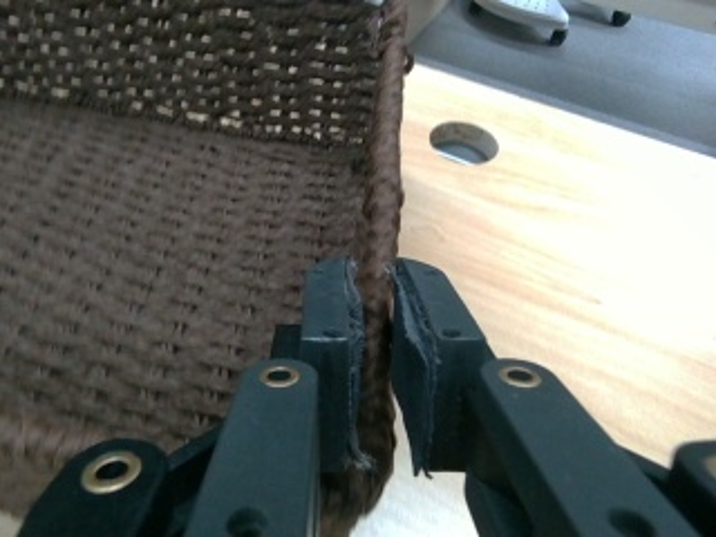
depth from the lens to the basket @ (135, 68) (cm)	29.3
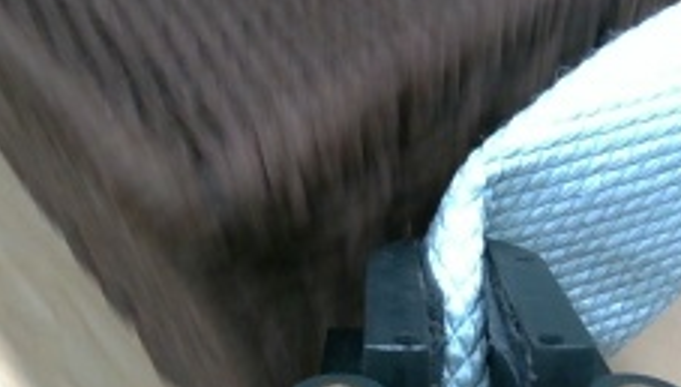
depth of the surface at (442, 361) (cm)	8.6
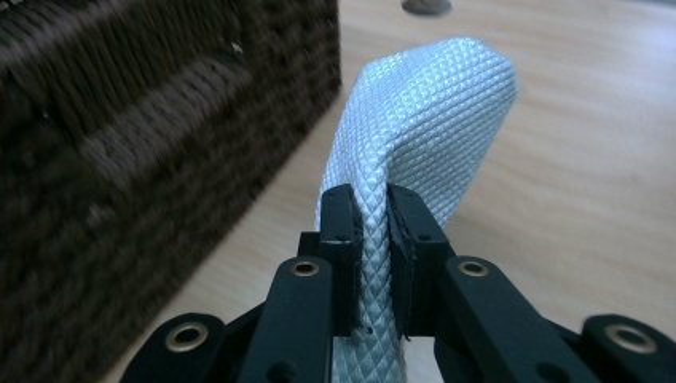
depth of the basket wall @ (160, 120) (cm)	13.2
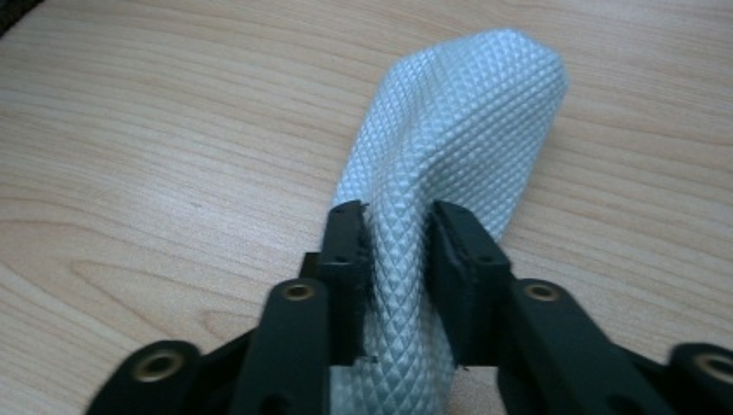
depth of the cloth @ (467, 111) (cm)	9.6
